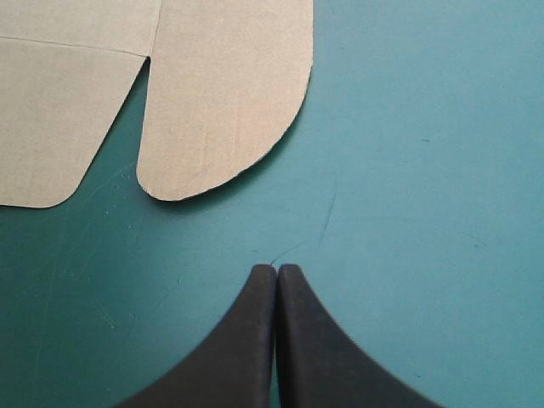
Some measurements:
Which one is closer to the lens, the spot at pixel (x=302, y=301) or the spot at pixel (x=90, y=93), in this image?
(1) the spot at pixel (x=90, y=93)
(2) the spot at pixel (x=302, y=301)
Answer: 2
What's the range from the camera to the spot at pixel (x=251, y=375)?
(1) 0.035 m
(2) 0.067 m
Answer: 2
What distance separates the spot at pixel (x=305, y=304) from the camera?
(1) 0.156 m
(2) 0.094 m
Answer: 2
What's the camera depth reading for the spot at pixel (x=370, y=388)?
(1) 0.032 m
(2) 0.065 m
Answer: 2
